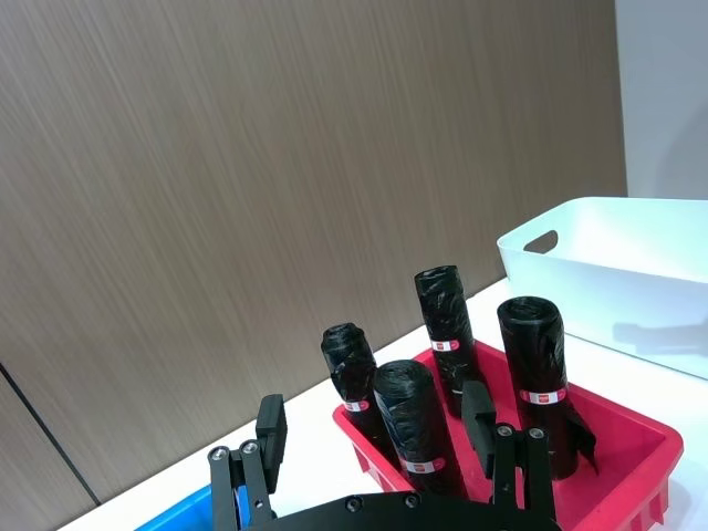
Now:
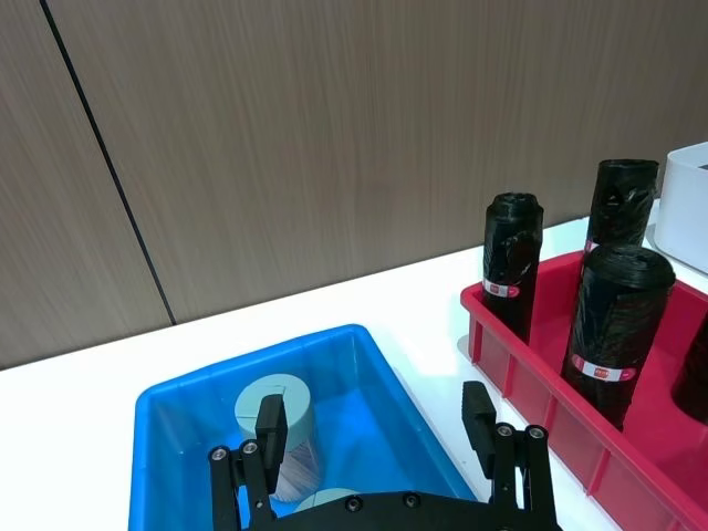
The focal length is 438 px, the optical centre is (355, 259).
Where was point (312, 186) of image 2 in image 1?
[203, 344]
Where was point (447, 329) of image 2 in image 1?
[346, 443]
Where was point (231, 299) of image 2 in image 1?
[152, 464]
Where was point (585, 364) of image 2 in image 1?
[406, 463]
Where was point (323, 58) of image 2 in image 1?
[184, 242]
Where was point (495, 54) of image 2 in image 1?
[332, 199]
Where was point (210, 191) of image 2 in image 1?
[109, 374]
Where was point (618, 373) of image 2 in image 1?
[431, 465]
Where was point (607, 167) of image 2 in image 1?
[419, 280]
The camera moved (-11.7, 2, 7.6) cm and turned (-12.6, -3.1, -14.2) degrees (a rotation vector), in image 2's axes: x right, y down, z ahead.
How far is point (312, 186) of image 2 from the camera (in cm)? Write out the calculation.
Same point in image 1: (203, 344)
Lens distortion: small
With the camera's turn undone = (203, 344) rotated by (12.6, 3.1, 14.2) degrees = (226, 211)
Shift in x = 226 - 312 = -86 px
Pixels from centre = 226 - 355 = -129 px
Depth = (focal length × move right - pixels from centre × move ahead) / shift = (438 × (-11.7) - (-129) × 7.6) / (-86) = (-5124.6 - (-980.4)) / (-86) = -4144.2 / (-86) = 48.2 cm
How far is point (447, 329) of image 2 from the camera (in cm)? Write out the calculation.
Same point in image 1: (346, 443)
Lens distortion: small
With the camera's turn undone = (346, 443) rotated by (12.6, 3.1, 14.2) degrees = (339, 334)
Shift in x = 339 - 447 = -108 px
Pixels from centre = 339 - 355 = -16 px
Depth = (focal length × move right - pixels from centre × move ahead) / shift = (438 × (-11.7) - (-16) × 7.6) / (-108) = (-5124.6 - (-121.6)) / (-108) = -5003 / (-108) = 46.3 cm
